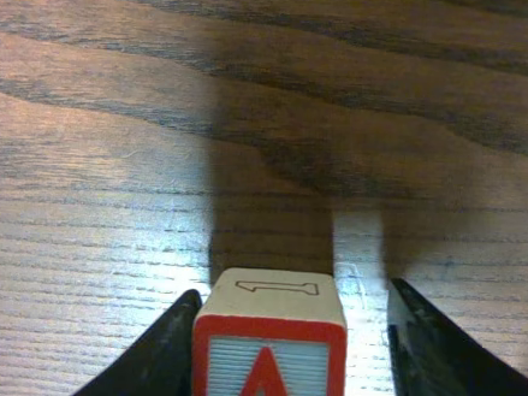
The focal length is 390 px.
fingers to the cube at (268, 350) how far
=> 1.8 centimetres
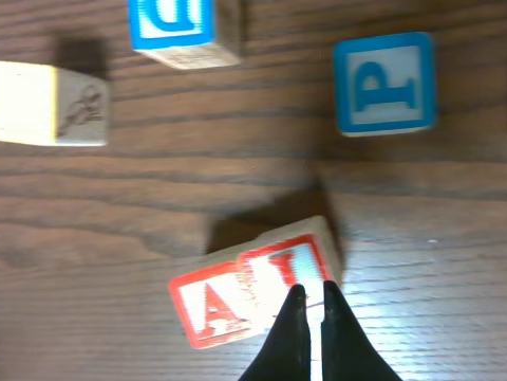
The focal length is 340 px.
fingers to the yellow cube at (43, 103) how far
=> 12.3 centimetres
